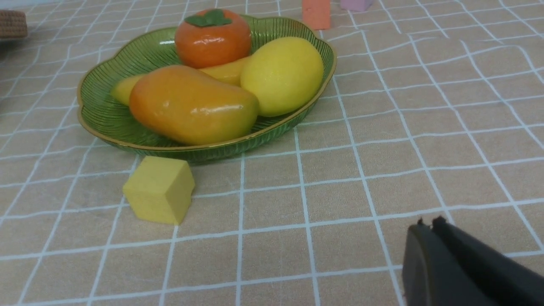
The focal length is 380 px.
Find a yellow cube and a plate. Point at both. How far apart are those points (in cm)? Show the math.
Yellow cube: at (159, 188), depth ~ 26.8 cm
Plate: at (106, 114), depth ~ 36.6 cm
Gap in the image plane ~ 10.2 cm
Depth gap = 36.6 - 26.8 = 9.8 cm
Total distance = sqrt(gap in the image plane**2 + depth gap**2) = sqrt(10.2**2 + 9.8**2) = 14.1 cm
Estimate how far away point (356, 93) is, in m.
0.389
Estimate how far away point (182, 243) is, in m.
0.274
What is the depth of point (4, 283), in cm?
26.4
